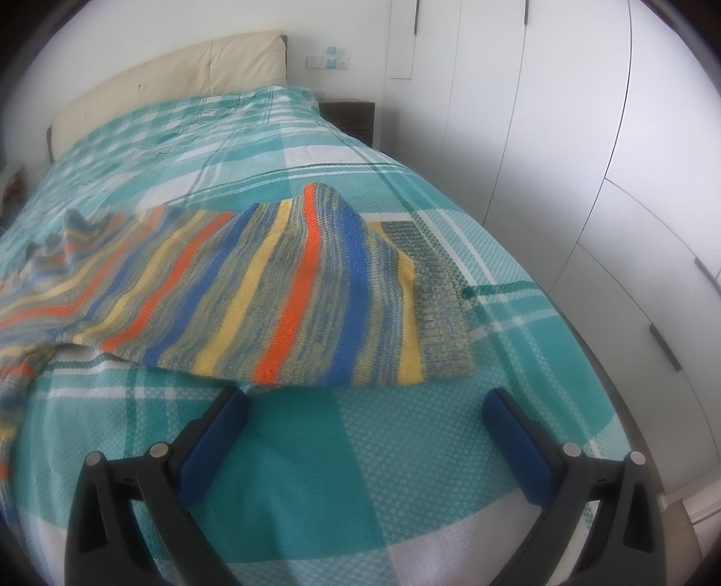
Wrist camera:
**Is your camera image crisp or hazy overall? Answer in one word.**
Hazy

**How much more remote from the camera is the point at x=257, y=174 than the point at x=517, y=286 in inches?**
The point at x=257, y=174 is farther by 3.2 inches.

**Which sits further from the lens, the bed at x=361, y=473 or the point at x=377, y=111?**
I'd go with the point at x=377, y=111.

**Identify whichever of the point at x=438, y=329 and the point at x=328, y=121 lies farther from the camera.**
Farther: the point at x=328, y=121

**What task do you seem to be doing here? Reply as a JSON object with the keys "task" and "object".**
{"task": "handling or folding a piece of clothing", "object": "striped knitted garment"}

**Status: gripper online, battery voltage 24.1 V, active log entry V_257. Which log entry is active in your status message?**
The active log entry is V_257.

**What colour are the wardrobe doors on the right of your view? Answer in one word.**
White

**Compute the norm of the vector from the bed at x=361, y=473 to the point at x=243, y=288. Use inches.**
Around 3.7 inches, point to point.

